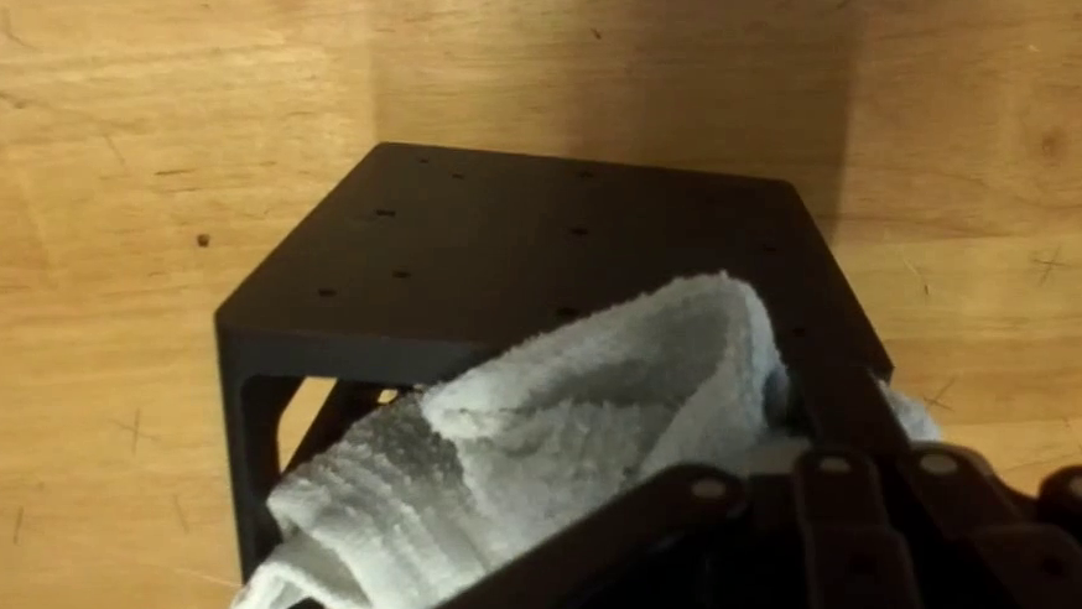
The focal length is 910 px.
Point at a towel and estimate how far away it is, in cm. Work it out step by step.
Pixel: (641, 391)
Opposite edges: (251, 577), (775, 346)
Size in the image = √((775 - 251)² + (577 - 346)²) = 573 px
Actual size ≈ 11.4 cm
Distance = focal length · actual size / size in the image = 910 · 11.4 / 573 = 18.1 cm
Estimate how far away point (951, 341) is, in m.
0.332
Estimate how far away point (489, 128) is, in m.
0.293
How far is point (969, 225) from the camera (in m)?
0.314
